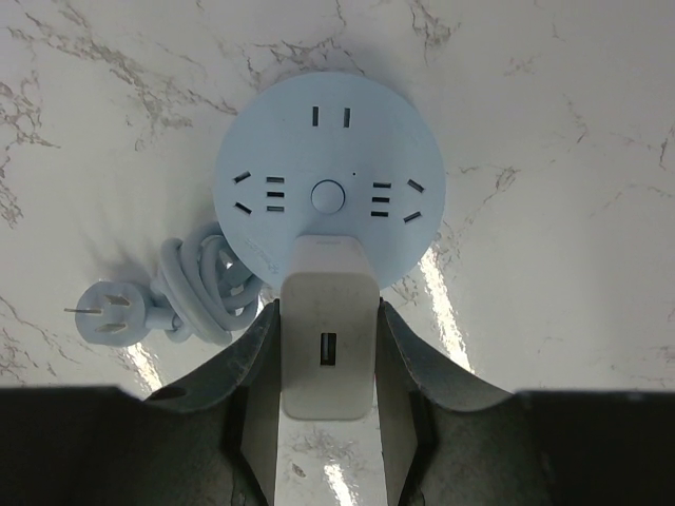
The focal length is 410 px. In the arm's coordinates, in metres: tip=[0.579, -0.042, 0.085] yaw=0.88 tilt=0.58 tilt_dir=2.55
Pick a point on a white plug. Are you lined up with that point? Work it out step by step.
White plug: pixel (329, 289)
Going straight down, the gripper lands at: (330, 311)
Error right in the picture ≈ 0.002 m
Error up in the picture ≈ 0.015 m
Picture right, in the arm's axes = (cos(yaw), sin(yaw)) = (cos(0.88), sin(0.88)) = (0.637, 0.771)
Picture up, in the arm's axes = (-sin(yaw), cos(yaw)) = (-0.771, 0.637)
Move = error right * picture right + error up * picture up = 0.002 * (0.637, 0.771) + 0.015 * (-0.771, 0.637) = (-0.010, 0.011) m
New position = tip + move = (0.579, -0.042) + (-0.010, 0.011) = (0.569, -0.031) m
Length of the move = sqrt((-0.010)^2 + 0.011^2) = 0.015 m
Lined up (within 0.02 m)? 0.015 < 0.02, so yes
